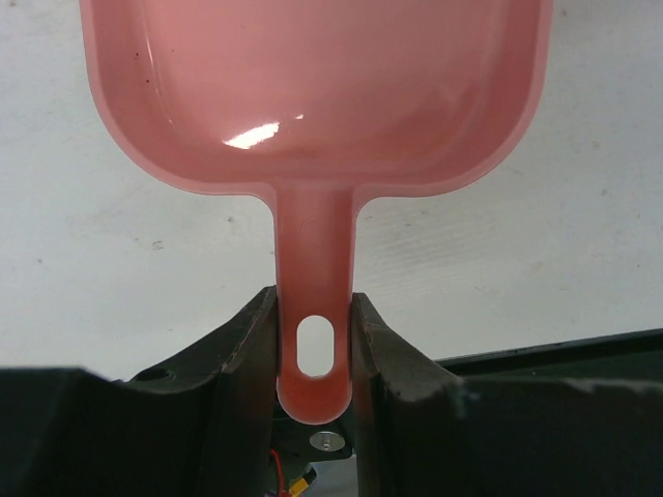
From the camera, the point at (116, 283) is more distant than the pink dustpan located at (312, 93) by 13 cm.
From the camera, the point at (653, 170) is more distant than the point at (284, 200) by 7 cm.
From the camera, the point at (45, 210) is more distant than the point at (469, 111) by 10 cm.
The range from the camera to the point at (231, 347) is 9 cm.
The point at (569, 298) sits 24 cm from the camera.
